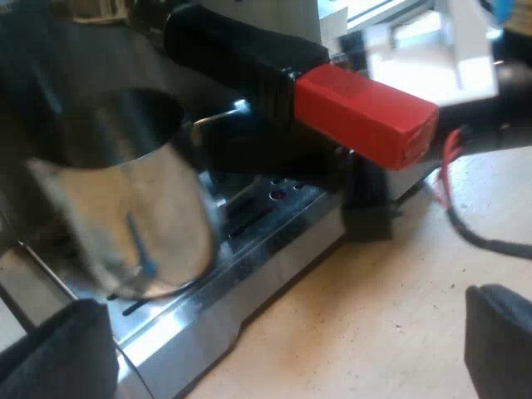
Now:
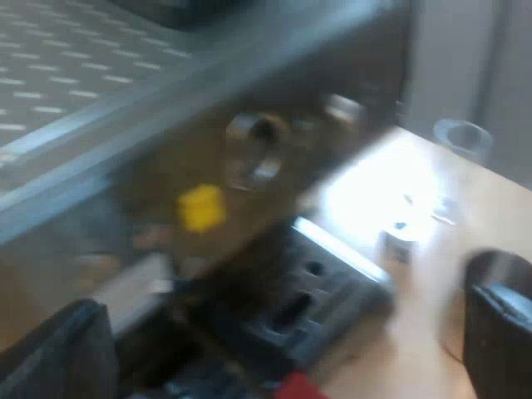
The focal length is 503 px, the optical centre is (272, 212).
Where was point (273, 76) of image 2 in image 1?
out of view
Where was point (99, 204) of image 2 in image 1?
out of view
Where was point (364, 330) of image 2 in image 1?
[409, 182]
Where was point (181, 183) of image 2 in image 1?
out of view
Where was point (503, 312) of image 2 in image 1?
on the gripper
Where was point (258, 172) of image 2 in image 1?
out of view
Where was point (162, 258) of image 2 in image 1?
out of view
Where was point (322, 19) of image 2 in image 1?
out of view
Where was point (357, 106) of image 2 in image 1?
out of view
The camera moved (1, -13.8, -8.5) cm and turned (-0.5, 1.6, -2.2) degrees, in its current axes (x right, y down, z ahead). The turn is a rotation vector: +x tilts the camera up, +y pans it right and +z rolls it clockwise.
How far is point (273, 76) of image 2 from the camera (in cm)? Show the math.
Match in image 1: out of view, so can't triangulate
Estimated depth: about 25.2 cm
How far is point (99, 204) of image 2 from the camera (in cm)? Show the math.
Match in image 1: out of view, so can't triangulate
Estimated depth: about 20.3 cm
